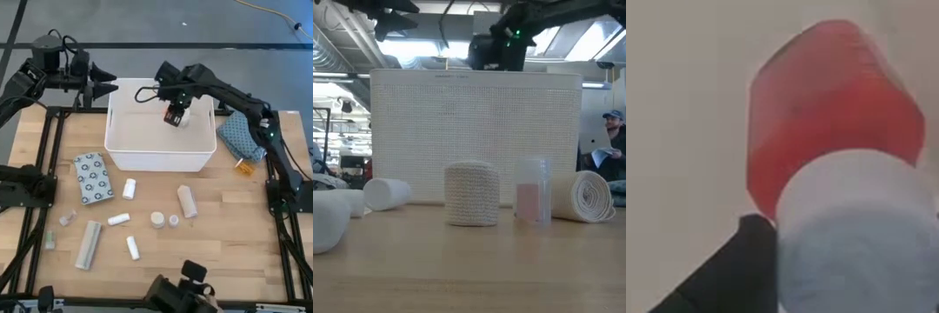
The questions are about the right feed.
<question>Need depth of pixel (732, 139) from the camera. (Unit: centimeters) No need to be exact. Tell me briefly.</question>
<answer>Along the camera's viewing axis, pixel (732, 139) is 25 centimeters out.</answer>
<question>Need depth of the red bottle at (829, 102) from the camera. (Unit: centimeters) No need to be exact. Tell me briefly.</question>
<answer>Along the camera's viewing axis, the red bottle at (829, 102) is 13 centimeters out.</answer>
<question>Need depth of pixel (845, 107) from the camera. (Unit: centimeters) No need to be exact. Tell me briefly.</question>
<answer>Along the camera's viewing axis, pixel (845, 107) is 13 centimeters out.</answer>
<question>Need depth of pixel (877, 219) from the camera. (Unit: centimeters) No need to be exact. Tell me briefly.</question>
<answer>Along the camera's viewing axis, pixel (877, 219) is 9 centimeters out.</answer>
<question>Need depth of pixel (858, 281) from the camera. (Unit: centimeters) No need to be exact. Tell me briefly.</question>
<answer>Along the camera's viewing axis, pixel (858, 281) is 9 centimeters out.</answer>
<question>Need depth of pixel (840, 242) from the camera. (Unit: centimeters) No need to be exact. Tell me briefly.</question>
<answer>Along the camera's viewing axis, pixel (840, 242) is 9 centimeters out.</answer>
